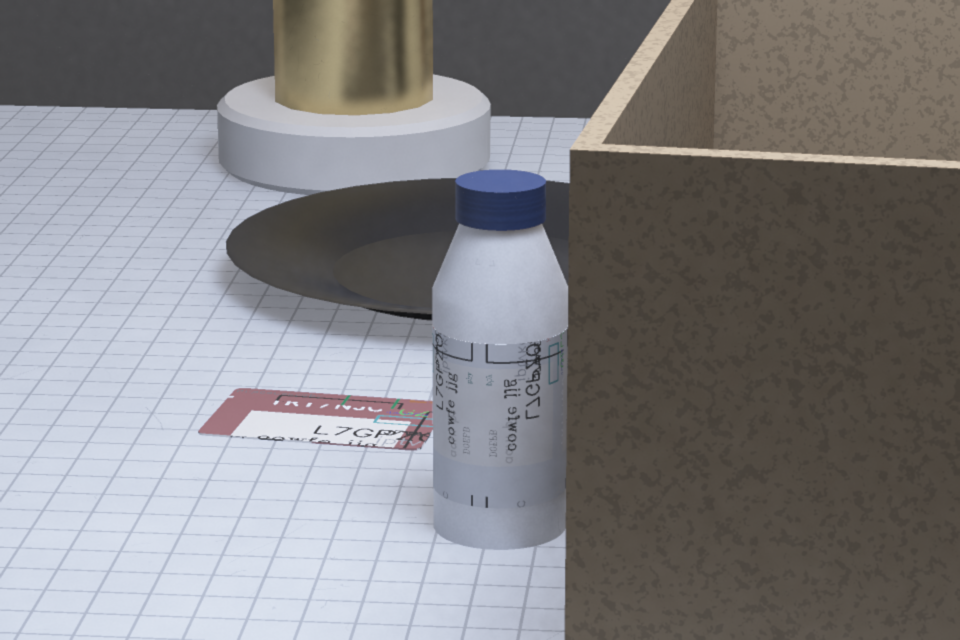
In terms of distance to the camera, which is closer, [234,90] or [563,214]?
[563,214]

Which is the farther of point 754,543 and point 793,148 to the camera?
point 793,148

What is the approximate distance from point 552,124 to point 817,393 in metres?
0.76

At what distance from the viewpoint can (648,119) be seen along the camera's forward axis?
2.894ft

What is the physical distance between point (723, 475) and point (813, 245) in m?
0.07

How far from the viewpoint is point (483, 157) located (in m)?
1.42

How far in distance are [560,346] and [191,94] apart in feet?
11.82

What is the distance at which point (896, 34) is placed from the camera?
104.8cm

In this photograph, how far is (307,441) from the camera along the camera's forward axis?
3.445 ft

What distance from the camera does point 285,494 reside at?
1000mm

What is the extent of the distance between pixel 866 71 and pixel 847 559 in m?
0.30

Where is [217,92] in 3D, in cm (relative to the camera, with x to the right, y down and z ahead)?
(-41.8, -36.3, 450.7)

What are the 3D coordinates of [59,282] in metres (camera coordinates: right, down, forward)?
(-0.185, -0.017, 1.247)

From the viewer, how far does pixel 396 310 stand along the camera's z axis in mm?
1150

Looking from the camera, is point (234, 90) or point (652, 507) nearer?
point (652, 507)

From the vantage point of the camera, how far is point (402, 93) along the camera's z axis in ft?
4.61

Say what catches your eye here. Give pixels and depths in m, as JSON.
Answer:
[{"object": "bottle", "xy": [500, 369], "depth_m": 0.931}]

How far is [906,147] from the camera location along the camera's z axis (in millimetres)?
1059
